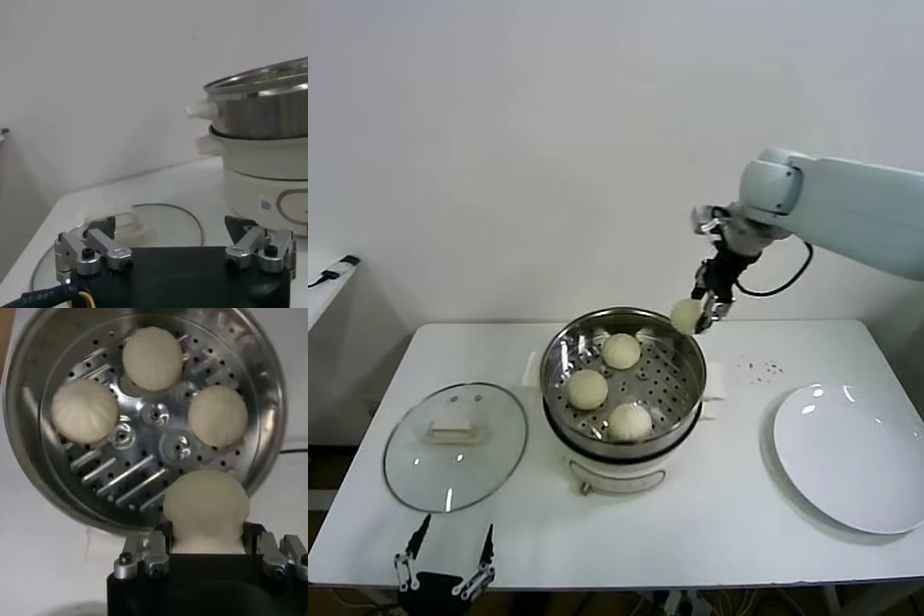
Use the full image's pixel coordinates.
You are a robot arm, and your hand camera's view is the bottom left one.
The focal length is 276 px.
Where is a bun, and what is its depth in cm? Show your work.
Pixel: (205, 509)
Edges: (164, 511), (249, 511)
Size in pixels = 249 - 164 = 85 px
True size ≈ 7.2 cm
Depth = focal length × true size / size in pixels = 276 × 7.2 / 85 = 23.4 cm
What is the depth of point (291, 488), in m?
0.513
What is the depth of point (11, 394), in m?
0.276
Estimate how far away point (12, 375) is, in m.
0.278
